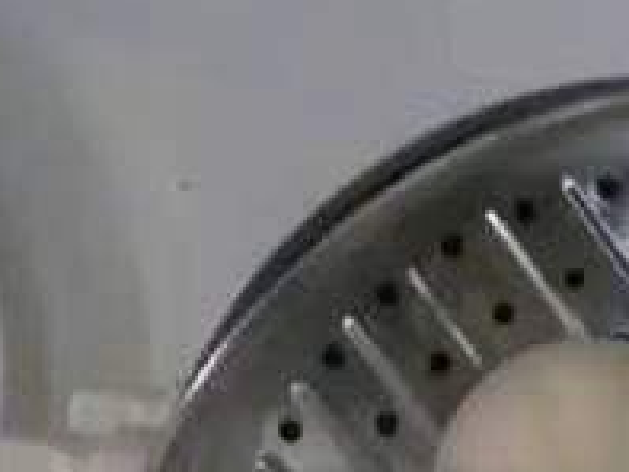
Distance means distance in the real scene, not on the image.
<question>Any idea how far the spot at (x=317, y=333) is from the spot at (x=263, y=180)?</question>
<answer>approx. 6.1 inches</answer>
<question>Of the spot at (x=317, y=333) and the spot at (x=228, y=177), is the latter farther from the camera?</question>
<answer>yes</answer>
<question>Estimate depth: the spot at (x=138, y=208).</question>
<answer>approx. 17.7 inches</answer>
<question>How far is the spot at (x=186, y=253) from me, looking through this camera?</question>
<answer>approx. 17.7 inches</answer>
